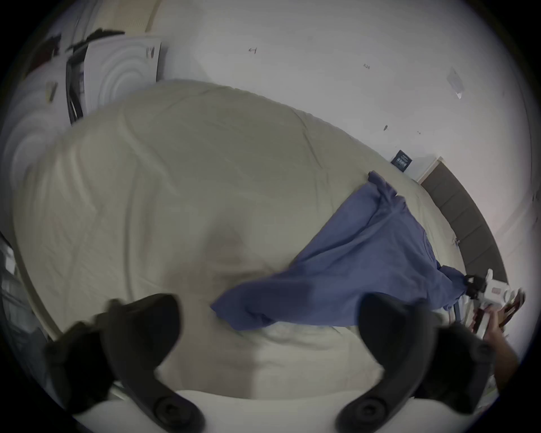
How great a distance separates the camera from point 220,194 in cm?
27.5

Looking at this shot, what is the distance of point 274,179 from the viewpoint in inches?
13.50

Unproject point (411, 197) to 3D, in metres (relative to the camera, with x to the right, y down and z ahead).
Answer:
(0.731, -0.102, 0.615)

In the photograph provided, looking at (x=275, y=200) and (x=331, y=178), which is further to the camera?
(x=331, y=178)

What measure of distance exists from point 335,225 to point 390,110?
1.083 meters

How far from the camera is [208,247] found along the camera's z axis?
210 millimetres

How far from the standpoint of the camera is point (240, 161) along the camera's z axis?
0.352m

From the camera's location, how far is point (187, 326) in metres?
0.142

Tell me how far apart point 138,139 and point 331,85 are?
1.012 m

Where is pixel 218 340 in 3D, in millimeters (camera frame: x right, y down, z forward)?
(-60, 143, 144)

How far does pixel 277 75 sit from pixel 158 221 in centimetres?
99.9

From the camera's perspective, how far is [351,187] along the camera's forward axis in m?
0.427

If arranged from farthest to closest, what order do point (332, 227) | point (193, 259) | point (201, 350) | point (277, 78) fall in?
point (277, 78), point (332, 227), point (193, 259), point (201, 350)

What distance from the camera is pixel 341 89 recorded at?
70.8 centimetres

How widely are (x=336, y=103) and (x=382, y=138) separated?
435 mm

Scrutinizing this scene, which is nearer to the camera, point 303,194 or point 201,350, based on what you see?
point 201,350

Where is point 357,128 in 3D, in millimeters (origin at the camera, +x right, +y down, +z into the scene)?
(581, -599, 868)

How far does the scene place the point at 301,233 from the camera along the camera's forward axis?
0.270 m

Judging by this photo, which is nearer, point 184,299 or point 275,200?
point 184,299

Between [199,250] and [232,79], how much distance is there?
104.9 cm

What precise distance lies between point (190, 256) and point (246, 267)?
0.252 ft

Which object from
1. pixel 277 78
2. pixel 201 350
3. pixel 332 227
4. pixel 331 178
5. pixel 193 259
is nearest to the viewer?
pixel 201 350

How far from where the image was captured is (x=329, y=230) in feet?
0.952
